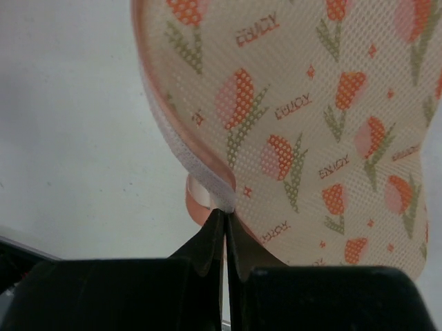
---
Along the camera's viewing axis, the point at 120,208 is 35.6cm out.
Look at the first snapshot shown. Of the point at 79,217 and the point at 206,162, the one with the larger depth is the point at 79,217.
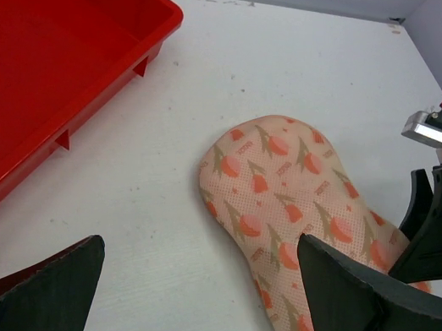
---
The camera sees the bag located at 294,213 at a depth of 35.2cm.
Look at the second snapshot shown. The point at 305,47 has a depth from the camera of 62.7cm.
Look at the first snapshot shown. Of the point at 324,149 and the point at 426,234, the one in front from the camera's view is the point at 324,149.
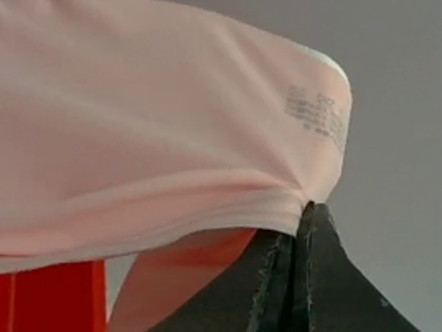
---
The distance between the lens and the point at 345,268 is 10.8cm.
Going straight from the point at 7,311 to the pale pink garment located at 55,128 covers 38.6cm.
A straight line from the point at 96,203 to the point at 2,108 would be 3.3cm long.
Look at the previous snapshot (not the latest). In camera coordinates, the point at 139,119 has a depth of 42.3cm.
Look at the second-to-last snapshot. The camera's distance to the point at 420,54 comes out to 79.2cm.
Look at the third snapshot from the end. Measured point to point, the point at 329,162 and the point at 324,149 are 1.2cm apart.
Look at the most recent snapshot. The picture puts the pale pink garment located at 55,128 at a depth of 16.1cm.
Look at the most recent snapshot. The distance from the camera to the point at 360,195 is 48.5cm.
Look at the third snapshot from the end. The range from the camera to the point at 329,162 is 19.6cm.
